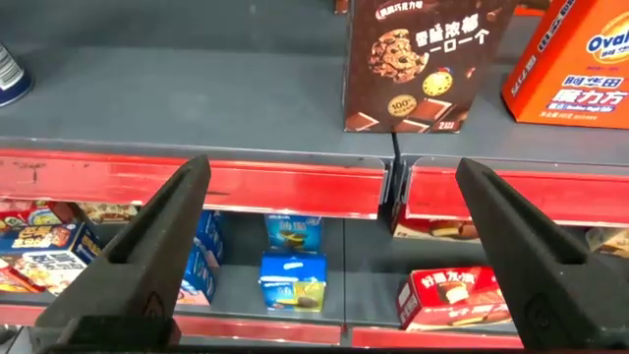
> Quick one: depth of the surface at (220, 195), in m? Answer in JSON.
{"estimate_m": 0.245}
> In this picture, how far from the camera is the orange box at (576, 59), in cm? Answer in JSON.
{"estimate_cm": 21.1}
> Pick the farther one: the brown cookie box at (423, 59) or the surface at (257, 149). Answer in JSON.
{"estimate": "surface at (257, 149)"}
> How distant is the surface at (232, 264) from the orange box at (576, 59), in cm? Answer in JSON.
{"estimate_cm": 54.1}
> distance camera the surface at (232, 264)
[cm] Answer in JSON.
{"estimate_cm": 57.9}
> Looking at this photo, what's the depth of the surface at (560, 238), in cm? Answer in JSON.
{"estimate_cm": 8.3}
